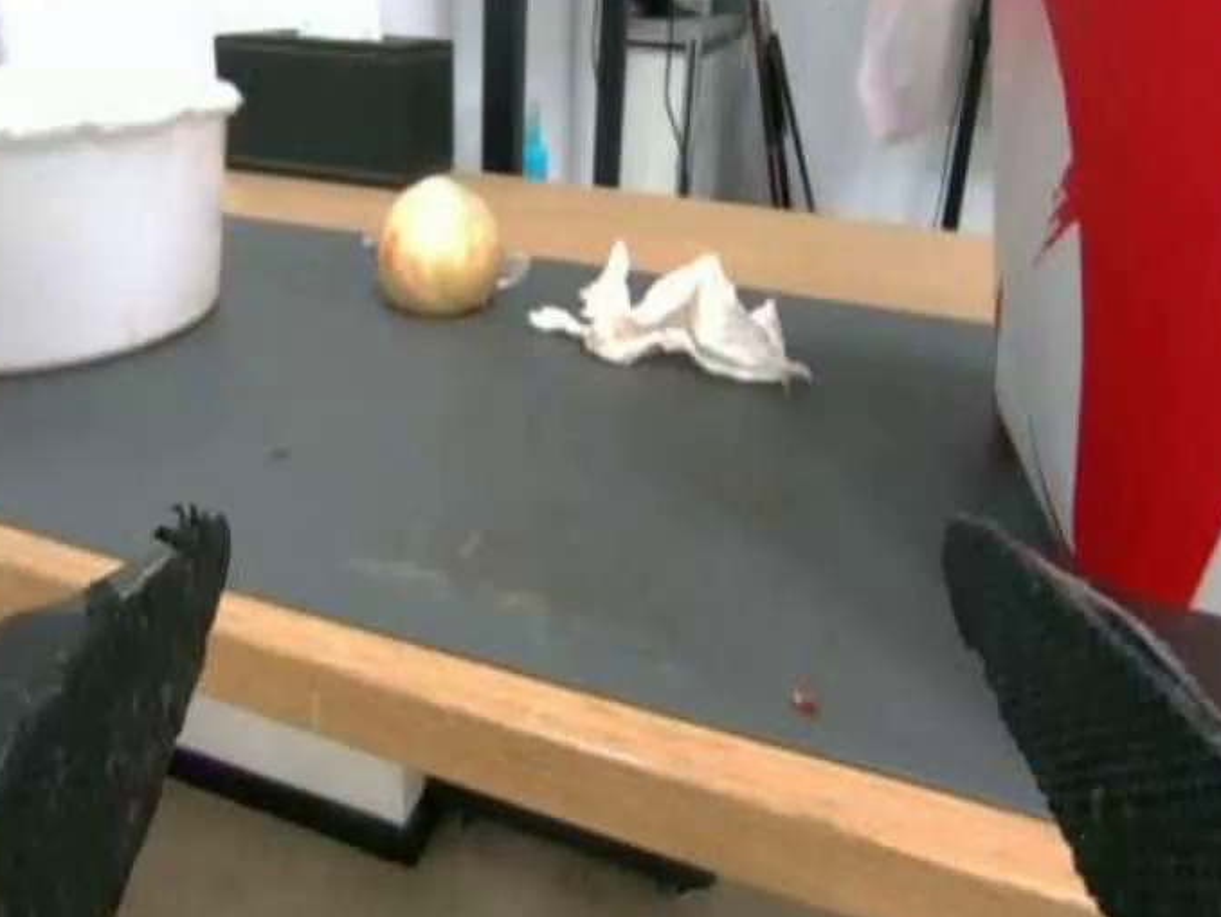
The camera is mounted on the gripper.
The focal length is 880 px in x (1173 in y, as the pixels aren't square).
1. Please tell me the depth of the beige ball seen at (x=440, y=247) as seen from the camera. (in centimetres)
51.6 centimetres
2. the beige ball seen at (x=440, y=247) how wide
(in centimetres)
7.6 centimetres
